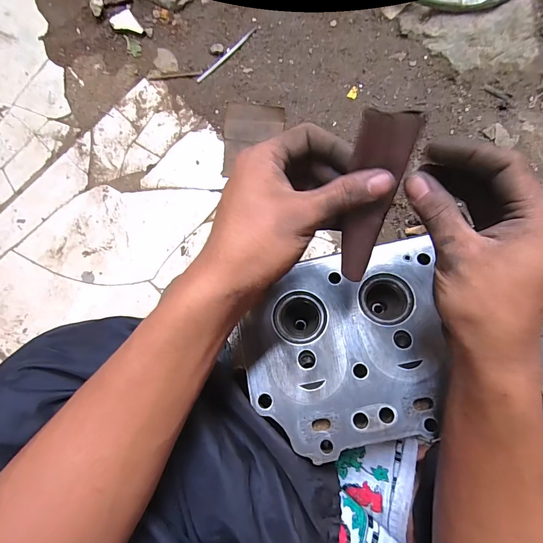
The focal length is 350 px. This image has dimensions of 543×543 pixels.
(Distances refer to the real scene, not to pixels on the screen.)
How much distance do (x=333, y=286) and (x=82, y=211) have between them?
335 mm

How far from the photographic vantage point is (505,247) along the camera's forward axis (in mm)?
202

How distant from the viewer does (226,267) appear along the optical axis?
0.202 metres

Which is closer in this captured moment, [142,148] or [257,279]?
[257,279]

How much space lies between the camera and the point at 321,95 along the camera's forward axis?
462mm

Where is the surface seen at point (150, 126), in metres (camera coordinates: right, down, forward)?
(-0.159, -0.189, 0.461)

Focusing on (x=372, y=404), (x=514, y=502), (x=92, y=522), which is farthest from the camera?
(x=372, y=404)

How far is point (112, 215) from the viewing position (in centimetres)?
45.4

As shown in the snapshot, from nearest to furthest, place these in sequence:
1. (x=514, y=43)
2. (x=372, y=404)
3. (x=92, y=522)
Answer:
1. (x=92, y=522)
2. (x=372, y=404)
3. (x=514, y=43)

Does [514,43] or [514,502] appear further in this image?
[514,43]

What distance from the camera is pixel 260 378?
0.315 metres

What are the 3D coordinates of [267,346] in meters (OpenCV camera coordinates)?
(-0.004, 0.069, 0.324)

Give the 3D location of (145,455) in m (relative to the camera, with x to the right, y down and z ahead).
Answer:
(-0.075, 0.109, 0.210)

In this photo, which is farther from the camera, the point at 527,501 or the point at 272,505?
the point at 272,505

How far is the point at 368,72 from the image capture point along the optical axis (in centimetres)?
46.4

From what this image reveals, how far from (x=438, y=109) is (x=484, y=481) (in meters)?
0.424

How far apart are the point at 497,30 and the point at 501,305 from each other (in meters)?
0.444

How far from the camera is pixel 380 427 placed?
29.2 cm

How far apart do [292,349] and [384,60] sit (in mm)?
399

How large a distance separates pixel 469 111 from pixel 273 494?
19.59 inches

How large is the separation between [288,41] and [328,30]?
55 mm

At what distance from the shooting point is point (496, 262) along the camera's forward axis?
7.92 inches

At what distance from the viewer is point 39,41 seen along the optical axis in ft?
1.499
